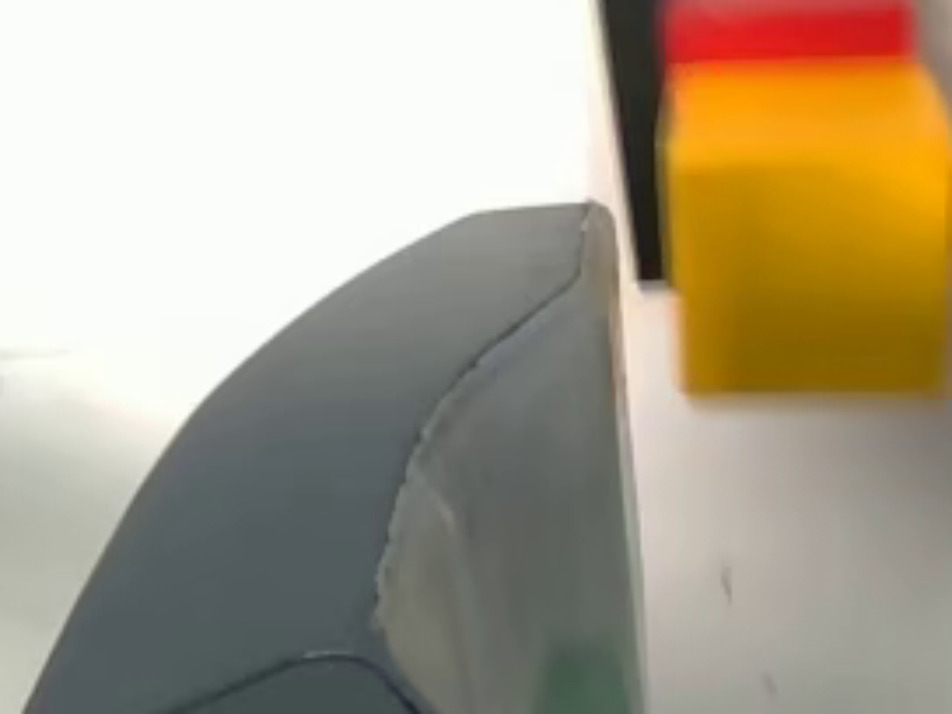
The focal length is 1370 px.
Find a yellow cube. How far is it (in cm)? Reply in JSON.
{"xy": [813, 183], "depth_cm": 18.8}
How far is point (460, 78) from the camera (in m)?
0.270
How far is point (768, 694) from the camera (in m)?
0.334
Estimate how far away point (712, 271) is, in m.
0.195
